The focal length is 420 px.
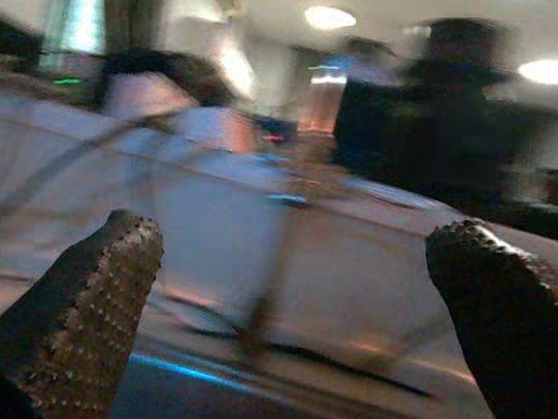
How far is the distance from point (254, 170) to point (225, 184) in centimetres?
4.0

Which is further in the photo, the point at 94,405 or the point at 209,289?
the point at 209,289

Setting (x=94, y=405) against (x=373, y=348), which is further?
(x=373, y=348)

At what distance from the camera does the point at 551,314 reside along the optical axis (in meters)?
0.068

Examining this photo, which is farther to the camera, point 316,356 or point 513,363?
point 316,356

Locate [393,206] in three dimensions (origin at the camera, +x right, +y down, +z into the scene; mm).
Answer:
(138, -4, 506)

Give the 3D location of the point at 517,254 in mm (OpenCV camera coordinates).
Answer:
(44, 8, 77)

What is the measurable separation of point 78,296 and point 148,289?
31 millimetres

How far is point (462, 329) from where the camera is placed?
0.088 meters

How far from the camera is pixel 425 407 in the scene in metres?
0.445

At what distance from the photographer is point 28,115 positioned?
0.523m

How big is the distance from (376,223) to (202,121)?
0.809 ft

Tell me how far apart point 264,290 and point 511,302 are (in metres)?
0.454

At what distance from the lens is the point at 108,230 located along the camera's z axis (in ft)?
0.268

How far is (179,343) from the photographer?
1.700 feet

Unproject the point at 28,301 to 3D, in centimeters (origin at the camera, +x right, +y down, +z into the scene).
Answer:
(-3.7, 1.4, 6.0)

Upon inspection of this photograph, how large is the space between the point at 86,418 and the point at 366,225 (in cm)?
46.7

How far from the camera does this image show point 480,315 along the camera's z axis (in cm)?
8.3

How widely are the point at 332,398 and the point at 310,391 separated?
27 mm

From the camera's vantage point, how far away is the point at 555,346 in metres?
0.068

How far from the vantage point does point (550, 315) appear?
0.068 m
